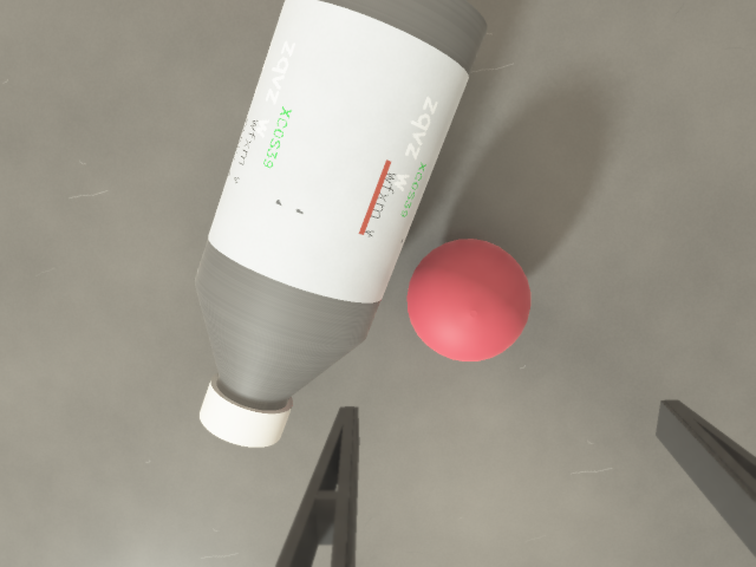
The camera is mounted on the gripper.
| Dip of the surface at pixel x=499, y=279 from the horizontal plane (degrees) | 38 |
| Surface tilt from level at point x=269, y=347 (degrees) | 31 |
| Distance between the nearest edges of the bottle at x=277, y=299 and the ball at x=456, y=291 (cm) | 0.8 |
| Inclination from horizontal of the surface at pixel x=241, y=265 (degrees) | 22 |
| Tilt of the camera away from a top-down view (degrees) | 11 |
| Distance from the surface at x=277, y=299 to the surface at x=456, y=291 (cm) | 5.6 |
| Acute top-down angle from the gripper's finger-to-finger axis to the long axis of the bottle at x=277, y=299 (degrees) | 68 |
